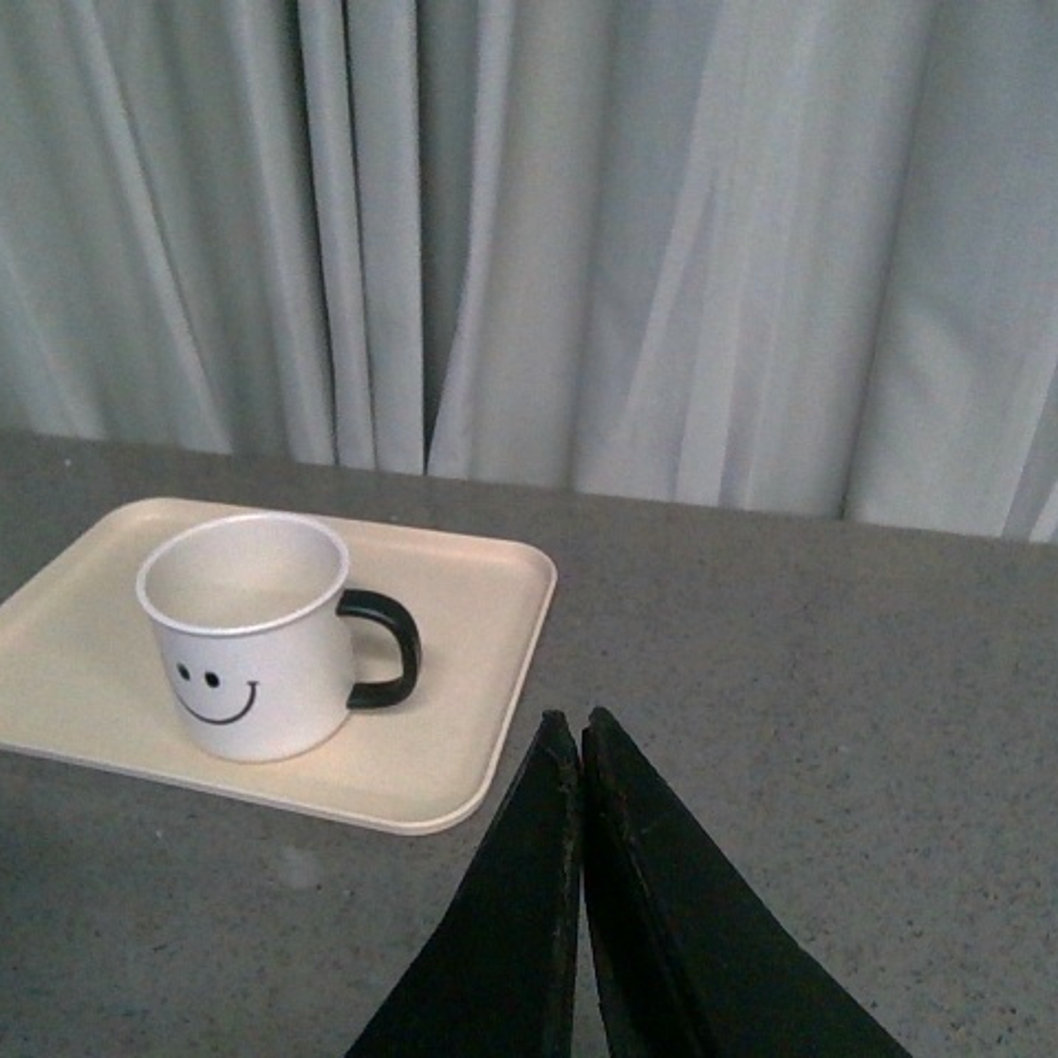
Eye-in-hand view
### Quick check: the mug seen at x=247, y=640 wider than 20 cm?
no

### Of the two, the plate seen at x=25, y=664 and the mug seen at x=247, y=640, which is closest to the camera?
the mug

